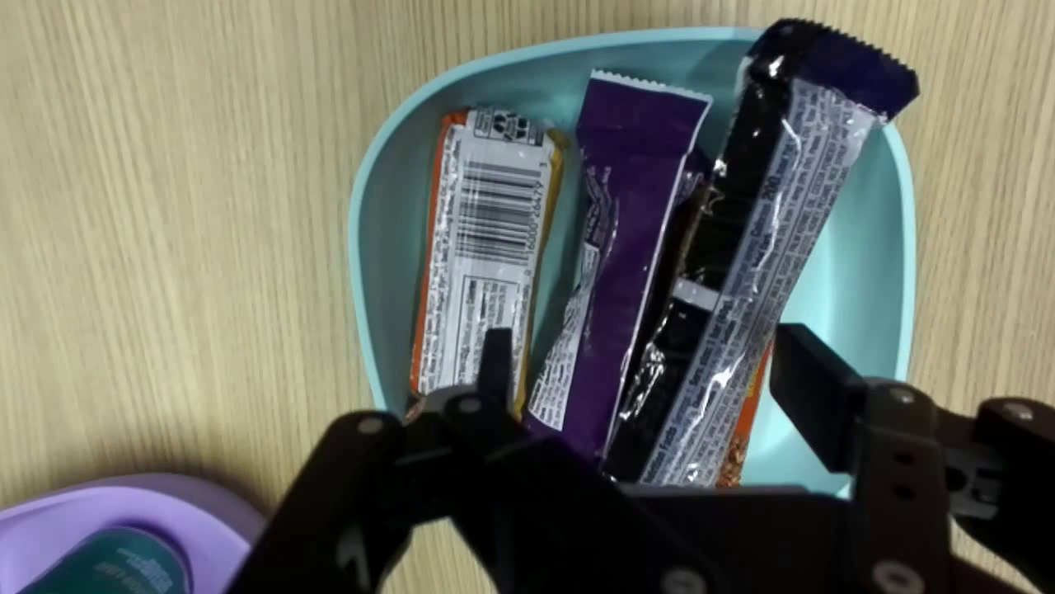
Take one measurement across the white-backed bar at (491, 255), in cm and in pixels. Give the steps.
Real size: about 3.7 cm
Edges: (428, 245), (537, 263)
Size in the image = sqrt((537 - 428)^2 + (263 - 245)^2) = 110 px
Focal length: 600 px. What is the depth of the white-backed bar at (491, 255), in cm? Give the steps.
Distance = focal length * real size / size in the image = 600 * 3.7 / 110 = 20.2 cm
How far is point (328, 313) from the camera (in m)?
0.245
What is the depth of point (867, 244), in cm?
20.9
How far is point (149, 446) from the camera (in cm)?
26.8
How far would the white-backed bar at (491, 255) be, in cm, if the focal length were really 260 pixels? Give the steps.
Distance = focal length * real size / size in the image = 260 * 3.7 / 110 = 8.7 cm
